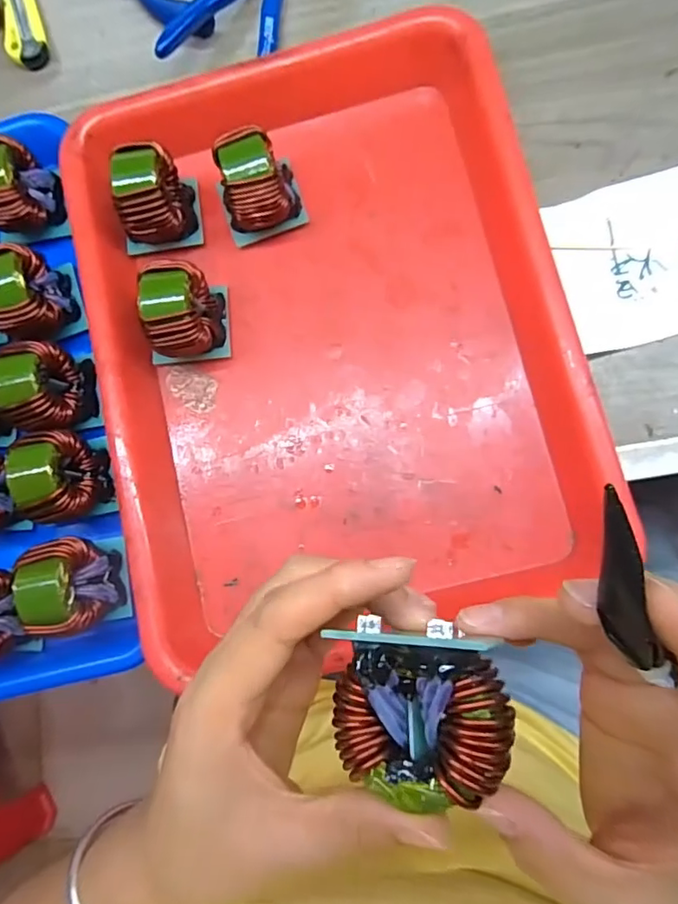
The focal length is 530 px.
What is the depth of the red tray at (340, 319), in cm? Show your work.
Edge pixels: (277, 54), (450, 618)
Physical span ≈ 32.9 cm
Span in pixels = √((450 − 277)² + (618 − 54)²) = 590 px
Depth = focal length × physical span ÷ span in pixels = 530 × 32.9 ÷ 590 = 29.6 cm
